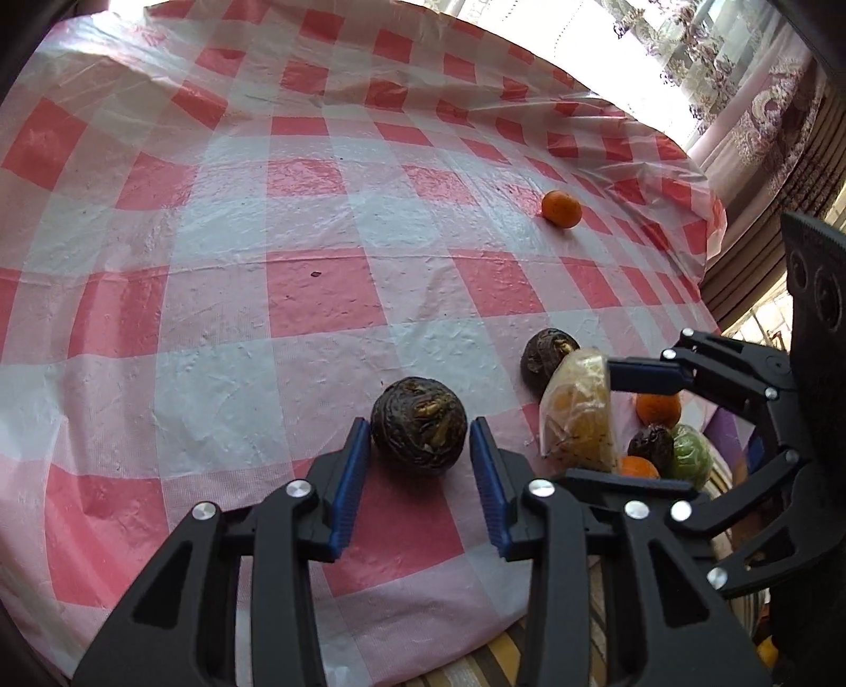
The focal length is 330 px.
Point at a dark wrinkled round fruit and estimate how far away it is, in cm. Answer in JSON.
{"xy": [418, 420], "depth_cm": 11.5}
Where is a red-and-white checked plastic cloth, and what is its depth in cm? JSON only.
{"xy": [263, 213], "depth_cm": 17.4}
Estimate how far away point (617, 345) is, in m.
0.225
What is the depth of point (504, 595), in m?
0.104
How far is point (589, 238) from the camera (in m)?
0.315
